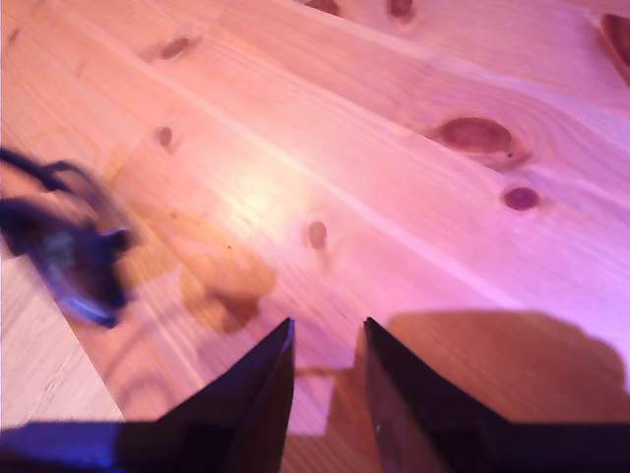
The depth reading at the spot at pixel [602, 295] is seven inches.
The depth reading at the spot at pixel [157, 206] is twelve inches.
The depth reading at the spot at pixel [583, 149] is eight inches.
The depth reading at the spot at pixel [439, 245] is eight inches.
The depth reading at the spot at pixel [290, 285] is nine inches.
